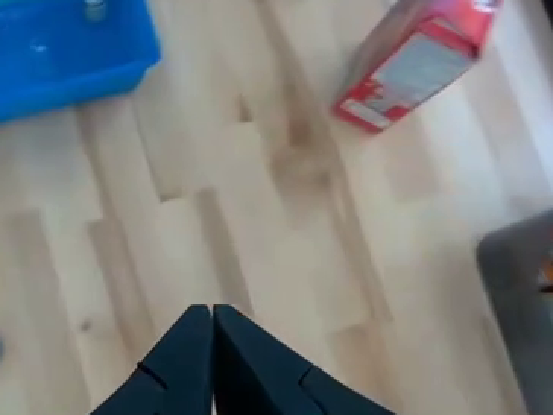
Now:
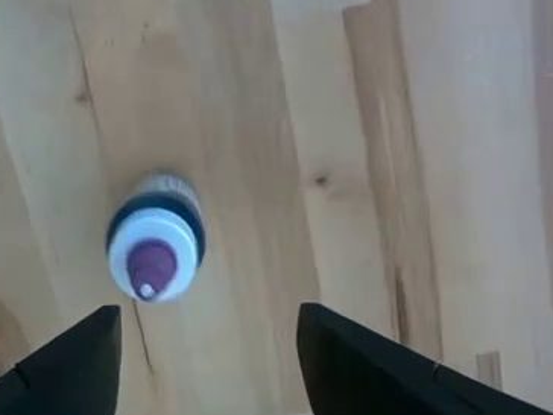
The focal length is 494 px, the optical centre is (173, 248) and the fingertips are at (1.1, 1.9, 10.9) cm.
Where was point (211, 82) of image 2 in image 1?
[10, 270]
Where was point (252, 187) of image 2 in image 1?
[39, 333]
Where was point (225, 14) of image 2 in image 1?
[19, 232]
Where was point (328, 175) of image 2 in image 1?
[90, 324]
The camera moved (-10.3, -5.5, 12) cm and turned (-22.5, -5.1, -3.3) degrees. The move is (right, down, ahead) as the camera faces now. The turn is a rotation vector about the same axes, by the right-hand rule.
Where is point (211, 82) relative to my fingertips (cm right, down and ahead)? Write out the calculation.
Same point in image 1: (10, 270)
Lens distortion: small
Without the rotation = (10, 270) rotated by (22.5, 5.1, 3.3) degrees = (54, 62)
Parallax in x = 54 - 211 = -157 px
Pixels from centre = 54 - 173 = -119 px
Depth = (focal length · move right - pixels from centre · move ahead) / parallax = (494 · (-10.3) - (-119) · 12) / (-157) = (-5088.2 - (-1428)) / (-157) = -3660.2 / (-157) = 23.3 cm
Right of the camera = (x - centre x) · depth / focal length = (211 - 173) · 23.3 / 494 = 1.8 cm
Down from the camera = (y - centre y) · depth / focal length = (82 - 248) · 23.3 / 494 = -7.8 cm
From the fingertips = (right, down, depth) - fingertips = (1.8, -7.8, 23.3) - (1.1, 1.9, 10.9) = (0.7, -9.7, 12.4) cm
If I closed now, would that point be between the fingertips? no
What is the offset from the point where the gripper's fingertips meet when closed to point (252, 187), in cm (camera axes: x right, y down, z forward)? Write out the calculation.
Same point in image 1: (39, 333)
Lens distortion: small
Without the rotation = (39, 333) rotated by (22.5, 5.1, 3.3) degrees = (85, 130)
Parallax in x = 85 - 252 = -167 px
Pixels from centre = 85 - 173 = -88 px
Depth = (focal length · move right - pixels from centre · move ahead) / parallax = (494 · (-10.3) - (-88) · 12) / (-167) = (-5088.2 - (-1056)) / (-167) = -4032.2 / (-167) = 24.1 cm
Right of the camera = (x - centre x) · depth / focal length = (252 - 173) · 24.1 / 494 = 3.9 cm
Down from the camera = (y - centre y) · depth / focal length = (187 - 248) · 24.1 / 494 = -3.0 cm
From the fingertips = (right, down, depth) - fingertips = (3.9, -3.0, 24.1) - (1.1, 1.9, 10.9) = (2.8, -4.9, 13.2) cm
If I closed now, would that point be between the fingertips? no
